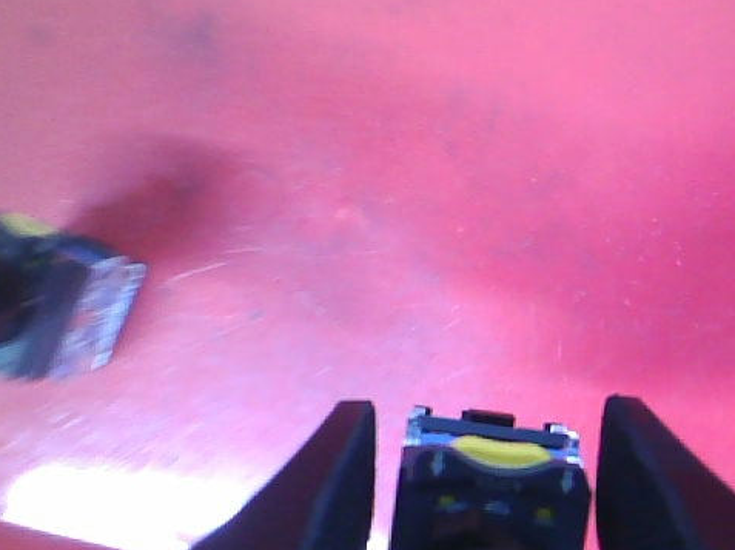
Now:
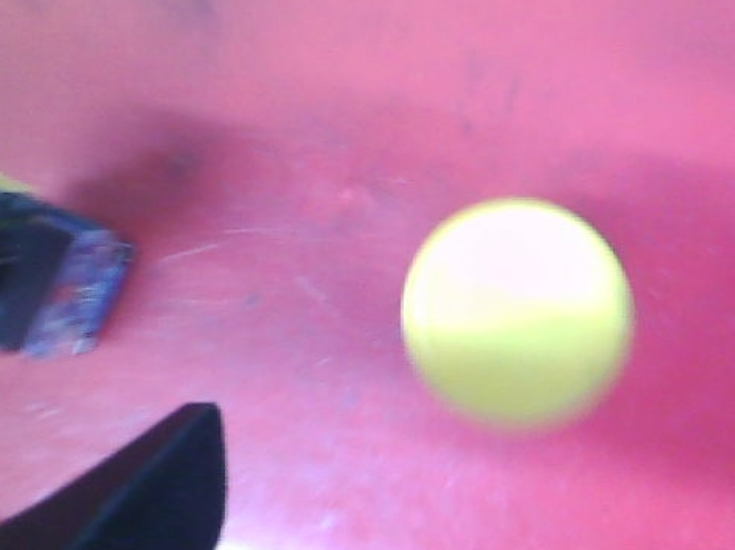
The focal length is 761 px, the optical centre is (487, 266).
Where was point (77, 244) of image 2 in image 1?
[94, 274]
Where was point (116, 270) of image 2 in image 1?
[128, 291]
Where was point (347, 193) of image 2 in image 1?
[341, 213]
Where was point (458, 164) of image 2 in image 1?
[444, 184]
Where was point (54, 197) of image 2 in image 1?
[65, 224]
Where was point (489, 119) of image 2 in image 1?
[472, 142]
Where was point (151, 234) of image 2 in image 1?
[160, 256]
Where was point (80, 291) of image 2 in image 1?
[97, 315]
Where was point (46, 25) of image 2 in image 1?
[52, 58]
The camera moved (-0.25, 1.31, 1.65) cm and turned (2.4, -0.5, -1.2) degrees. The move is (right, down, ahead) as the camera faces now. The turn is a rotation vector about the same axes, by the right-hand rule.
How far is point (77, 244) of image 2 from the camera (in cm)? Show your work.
In image 1: (94, 274)
Lens distortion: small
With the camera's turn undone = (94, 274) rotated by (-2.4, 0.5, 1.2) degrees = (102, 298)
Shift in y = 298 - 244 = 54 px
Pixels from centre = 298 - 266 = 32 px
Depth = (focal length * move down - pixels from centre * move ahead) / shift = (761 * 1.31 - 32 * 1.65) / 54 = (996.91 - 52.8) / 54 = 944.11 / 54 = 17.5 cm
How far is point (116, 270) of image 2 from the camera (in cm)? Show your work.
In image 1: (128, 291)
Lens distortion: small
With the camera's turn undone = (128, 291) rotated by (-2.4, 0.5, 1.2) degrees = (135, 315)
Shift in y = 315 - 270 = 45 px
Pixels from centre = 315 - 266 = 49 px
Depth = (focal length * move down - pixels from centre * move ahead) / shift = (761 * 1.31 - 49 * 1.65) / 45 = (996.91 - 80.85) / 45 = 916.06 / 45 = 20.4 cm
